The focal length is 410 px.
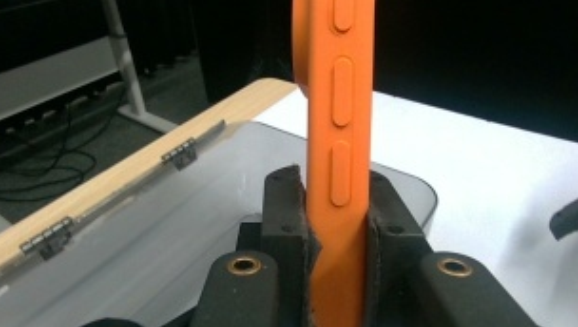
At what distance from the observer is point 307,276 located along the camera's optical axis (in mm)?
78

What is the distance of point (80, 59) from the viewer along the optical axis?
162.5 cm

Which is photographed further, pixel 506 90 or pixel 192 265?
pixel 506 90

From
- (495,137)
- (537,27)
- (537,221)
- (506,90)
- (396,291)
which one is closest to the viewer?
(396,291)

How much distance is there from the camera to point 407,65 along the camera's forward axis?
83.3 centimetres

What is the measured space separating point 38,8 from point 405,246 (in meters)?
1.748

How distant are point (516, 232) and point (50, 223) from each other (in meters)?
0.449

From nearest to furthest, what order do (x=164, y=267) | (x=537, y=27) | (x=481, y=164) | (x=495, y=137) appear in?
(x=164, y=267) < (x=481, y=164) < (x=495, y=137) < (x=537, y=27)

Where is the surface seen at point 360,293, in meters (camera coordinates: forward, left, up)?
(0.083, -0.014, -0.026)

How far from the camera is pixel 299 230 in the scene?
0.077 meters

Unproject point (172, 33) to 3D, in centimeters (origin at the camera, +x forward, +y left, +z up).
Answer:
(218.9, 61.6, 68.6)

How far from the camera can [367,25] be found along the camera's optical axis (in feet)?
0.256

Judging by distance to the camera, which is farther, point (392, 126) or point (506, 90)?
point (506, 90)

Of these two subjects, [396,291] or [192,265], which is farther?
[192,265]

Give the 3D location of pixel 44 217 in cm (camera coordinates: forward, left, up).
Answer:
(42.7, 25.6, -5.7)

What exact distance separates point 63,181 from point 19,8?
2.057 ft

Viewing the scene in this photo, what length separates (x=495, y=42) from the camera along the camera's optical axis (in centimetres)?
71.5

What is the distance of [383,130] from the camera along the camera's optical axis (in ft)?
1.645

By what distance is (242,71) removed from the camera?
62.98 inches

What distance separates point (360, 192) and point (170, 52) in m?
2.323

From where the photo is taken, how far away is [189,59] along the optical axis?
2425 millimetres

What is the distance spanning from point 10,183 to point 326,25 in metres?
1.860

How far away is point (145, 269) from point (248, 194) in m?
0.107
